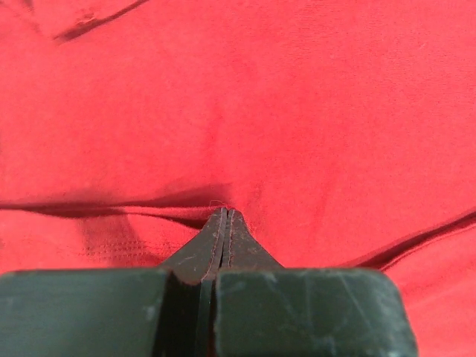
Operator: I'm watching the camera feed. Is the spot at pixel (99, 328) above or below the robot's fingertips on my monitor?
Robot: below
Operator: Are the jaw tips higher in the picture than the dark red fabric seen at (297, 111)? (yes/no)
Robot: no
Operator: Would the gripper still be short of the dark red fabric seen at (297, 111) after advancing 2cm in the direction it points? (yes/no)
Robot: yes
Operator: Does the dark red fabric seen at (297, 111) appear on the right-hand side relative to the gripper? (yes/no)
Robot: yes
